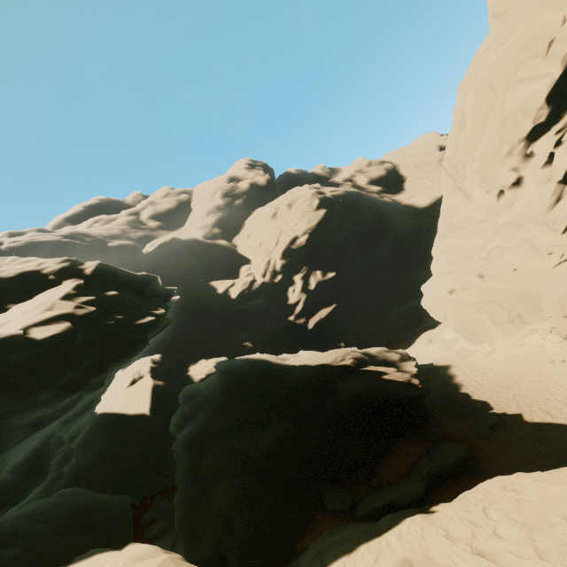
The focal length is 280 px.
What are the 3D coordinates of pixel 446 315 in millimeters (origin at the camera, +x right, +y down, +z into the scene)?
(16846, 3333, 29219)

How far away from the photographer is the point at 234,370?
2112 cm

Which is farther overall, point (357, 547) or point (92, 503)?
point (92, 503)

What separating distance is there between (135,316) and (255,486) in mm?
11387

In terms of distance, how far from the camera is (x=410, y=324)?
56188 mm

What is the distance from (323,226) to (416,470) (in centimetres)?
4886

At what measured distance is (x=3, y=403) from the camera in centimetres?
900

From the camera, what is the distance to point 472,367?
23781 mm

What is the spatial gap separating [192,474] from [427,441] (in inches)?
560

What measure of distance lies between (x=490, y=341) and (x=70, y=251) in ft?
239

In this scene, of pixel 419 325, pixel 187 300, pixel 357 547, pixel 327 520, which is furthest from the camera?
pixel 187 300

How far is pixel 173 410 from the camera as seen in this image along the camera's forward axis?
3634 centimetres

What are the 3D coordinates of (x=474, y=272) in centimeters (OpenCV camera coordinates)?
(1746, -101, 2592)

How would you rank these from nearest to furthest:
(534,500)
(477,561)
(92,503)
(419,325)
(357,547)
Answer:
(477,561), (534,500), (357,547), (92,503), (419,325)

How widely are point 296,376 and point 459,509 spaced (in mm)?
13790

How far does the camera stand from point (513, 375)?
19406 mm

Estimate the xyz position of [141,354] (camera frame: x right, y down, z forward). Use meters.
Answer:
(-23.54, 11.81, 46.94)

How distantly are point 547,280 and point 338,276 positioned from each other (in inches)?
1418

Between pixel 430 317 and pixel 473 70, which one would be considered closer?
pixel 473 70

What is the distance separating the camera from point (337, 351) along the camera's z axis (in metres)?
21.2

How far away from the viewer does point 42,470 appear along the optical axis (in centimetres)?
1975

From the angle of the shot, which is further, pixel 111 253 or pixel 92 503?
pixel 111 253

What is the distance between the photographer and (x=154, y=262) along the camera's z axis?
6456cm
